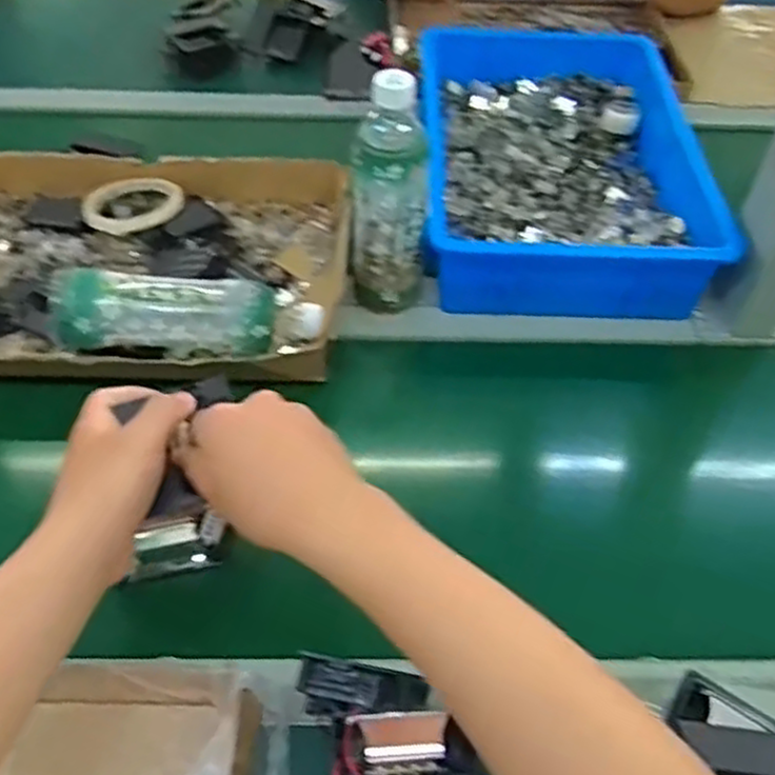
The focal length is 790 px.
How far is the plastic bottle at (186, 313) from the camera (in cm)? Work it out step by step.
Edge pixels: (48, 307), (322, 325)
Actual span ~ 23.5 cm
Span in pixels = sqrt((322 - 48)**2 + (325 - 307)**2) = 275 px
Depth = focal length * actual span / span in pixels = 790 * 23.5 / 275 = 67.5 cm
